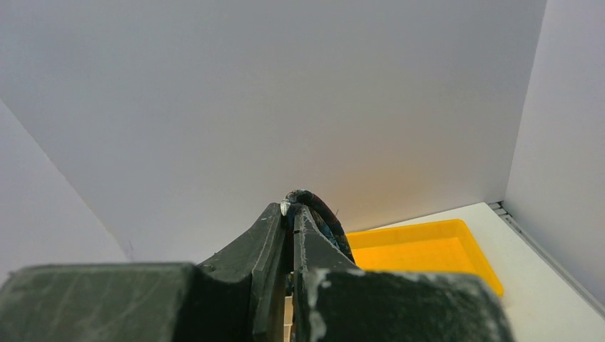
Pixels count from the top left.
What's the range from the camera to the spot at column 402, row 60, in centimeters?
70 centimeters
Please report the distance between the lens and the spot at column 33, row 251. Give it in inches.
25 inches
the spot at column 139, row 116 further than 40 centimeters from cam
yep
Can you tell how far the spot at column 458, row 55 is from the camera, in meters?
0.70 meters
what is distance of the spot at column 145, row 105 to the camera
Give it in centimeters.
69 centimeters
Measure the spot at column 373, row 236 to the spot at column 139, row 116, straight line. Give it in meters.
0.70 meters
